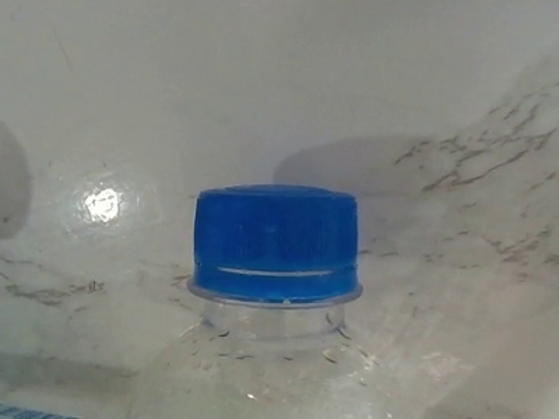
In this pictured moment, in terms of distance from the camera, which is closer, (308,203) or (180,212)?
(308,203)

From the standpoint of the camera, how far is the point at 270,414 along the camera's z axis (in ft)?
0.30

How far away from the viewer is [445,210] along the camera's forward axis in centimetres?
11.6

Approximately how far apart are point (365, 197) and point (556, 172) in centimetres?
3.8

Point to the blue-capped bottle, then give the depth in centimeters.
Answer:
(273, 363), 9.6 centimeters

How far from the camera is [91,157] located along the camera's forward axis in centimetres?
13.1

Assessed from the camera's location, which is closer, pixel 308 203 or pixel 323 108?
pixel 308 203

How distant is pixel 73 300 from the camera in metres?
0.14

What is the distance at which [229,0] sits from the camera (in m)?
0.12

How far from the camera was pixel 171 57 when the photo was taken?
0.399ft

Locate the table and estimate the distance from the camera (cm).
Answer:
(403, 28), 11.1 cm

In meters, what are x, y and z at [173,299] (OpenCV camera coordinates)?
(-0.026, 0.022, 0.134)

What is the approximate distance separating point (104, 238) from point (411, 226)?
0.07 m

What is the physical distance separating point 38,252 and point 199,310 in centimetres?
4.5

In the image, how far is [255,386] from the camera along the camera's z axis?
94 mm

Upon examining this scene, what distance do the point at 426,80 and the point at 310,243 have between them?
0.04 m

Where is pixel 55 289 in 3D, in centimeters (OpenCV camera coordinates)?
(-5.9, 2.1, 14.1)

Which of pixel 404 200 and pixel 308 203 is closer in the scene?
pixel 308 203

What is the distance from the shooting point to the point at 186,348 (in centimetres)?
13.5
